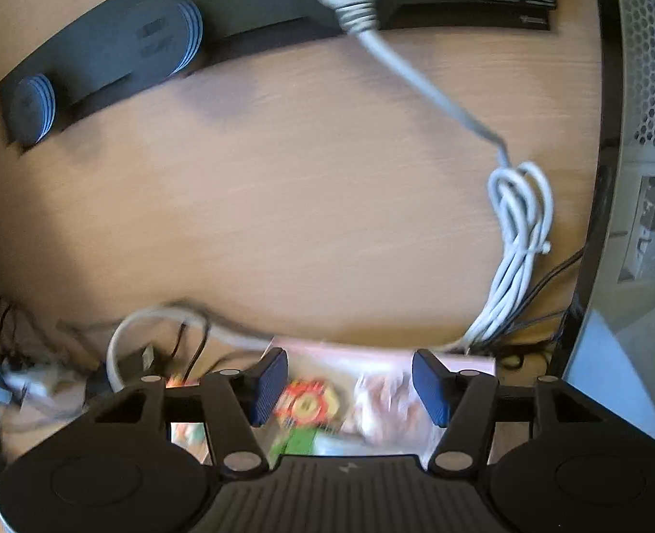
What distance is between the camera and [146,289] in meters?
0.333

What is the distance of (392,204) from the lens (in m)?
0.269

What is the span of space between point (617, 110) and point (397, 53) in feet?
0.468

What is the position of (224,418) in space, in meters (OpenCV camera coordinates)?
(-0.023, 0.033, 0.072)

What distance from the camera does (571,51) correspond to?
0.181 m

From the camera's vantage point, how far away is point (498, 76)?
0.673ft

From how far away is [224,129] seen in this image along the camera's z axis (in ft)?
0.805

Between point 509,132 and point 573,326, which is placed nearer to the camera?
point 573,326

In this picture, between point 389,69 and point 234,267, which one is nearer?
point 389,69

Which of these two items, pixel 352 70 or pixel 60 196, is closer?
pixel 352 70

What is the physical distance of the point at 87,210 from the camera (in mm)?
288

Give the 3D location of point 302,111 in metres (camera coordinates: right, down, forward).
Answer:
(-0.018, -0.108, 0.235)

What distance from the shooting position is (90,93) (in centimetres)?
22.3

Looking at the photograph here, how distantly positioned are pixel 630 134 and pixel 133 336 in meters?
0.488

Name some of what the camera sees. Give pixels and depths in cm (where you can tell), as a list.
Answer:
- coiled white cable [517, 244]
- dark monitor stand [151, 42]: 18.5 cm

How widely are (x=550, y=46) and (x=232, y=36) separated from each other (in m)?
0.220

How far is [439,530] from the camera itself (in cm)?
3.9

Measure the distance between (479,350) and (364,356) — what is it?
0.114 meters
